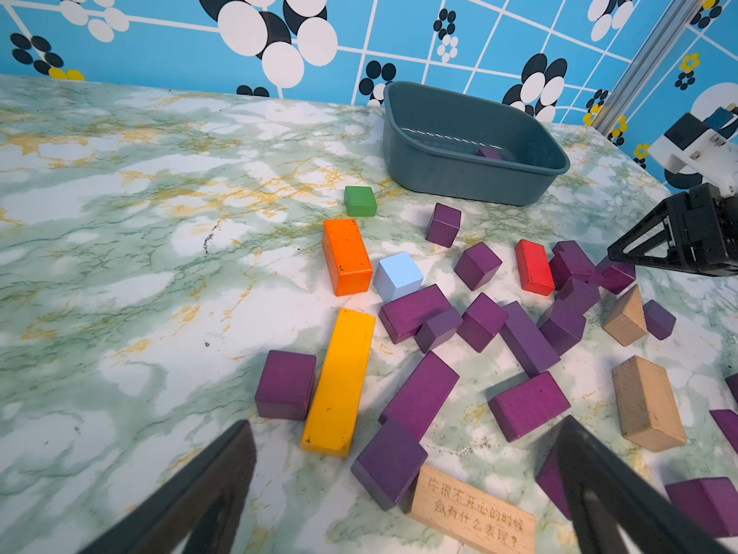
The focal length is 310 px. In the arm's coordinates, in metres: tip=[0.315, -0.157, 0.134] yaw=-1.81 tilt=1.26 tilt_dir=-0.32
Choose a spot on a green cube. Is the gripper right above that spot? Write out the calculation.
Green cube: at (361, 204)
Spot straight below the gripper: (346, 506)
Error right in the image ≈ -0.014 m, after correcting for the viewing angle (in raw pixels, the point is right of the landing spot)
Error up in the image ≈ 0.239 m
Image right, in the arm's axes = (cos(yaw), sin(yaw)) = (cos(-1.81), sin(-1.81)) = (-0.237, -0.972)
Image up, in the arm's axes = (-sin(yaw), cos(yaw)) = (0.972, -0.237)
Move = error right · image right + error up · image up = -0.014 · (-0.237, -0.972) + 0.239 · (0.972, -0.237) = (0.236, -0.043) m
Target = tip + move = (0.315, -0.157) + (0.236, -0.043) = (0.551, -0.200) m
Length of the move = √(0.236² + (-0.043)²) = 0.240 m
Lined up (within 0.02 m)? 0.240 ≥ 0.02, so no
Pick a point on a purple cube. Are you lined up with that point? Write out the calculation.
Purple cube: at (288, 372)
Spot straight below the gripper: (346, 506)
Error right in the image ≈ -0.047 m
Error up in the image ≈ 0.057 m
Image right, in the arm's axes = (cos(yaw), sin(yaw)) = (cos(-1.81), sin(-1.81)) = (-0.237, -0.972)
Image up, in the arm's axes = (-sin(yaw), cos(yaw)) = (0.972, -0.237)
Move = error right · image right + error up · image up = -0.047 · (-0.237, -0.972) + 0.057 · (0.972, -0.237) = (0.067, 0.032) m
Target = tip + move = (0.315, -0.157) + (0.067, 0.032) = (0.382, -0.125) m
Length of the move = √(0.067² + 0.032²) = 0.074 m
Lined up (within 0.02 m)? 0.074 ≥ 0.02, so no
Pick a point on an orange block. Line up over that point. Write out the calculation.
Orange block: at (346, 255)
Spot straight below the gripper: (346, 506)
Error right in the image ≈ -0.023 m
Error up in the image ≈ 0.154 m
Image right, in the arm's axes = (cos(yaw), sin(yaw)) = (cos(-1.81), sin(-1.81)) = (-0.237, -0.972)
Image up, in the arm's axes = (-sin(yaw), cos(yaw)) = (0.972, -0.237)
Move = error right · image right + error up · image up = -0.023 · (-0.237, -0.972) + 0.154 · (0.972, -0.237) = (0.155, -0.014) m
Target = tip + move = (0.315, -0.157) + (0.155, -0.014) = (0.470, -0.171) m
Length of the move = √(0.155² + (-0.014)²) = 0.156 m
Lined up before moving (within 0.02 m)? 0.156 ≥ 0.02, so no
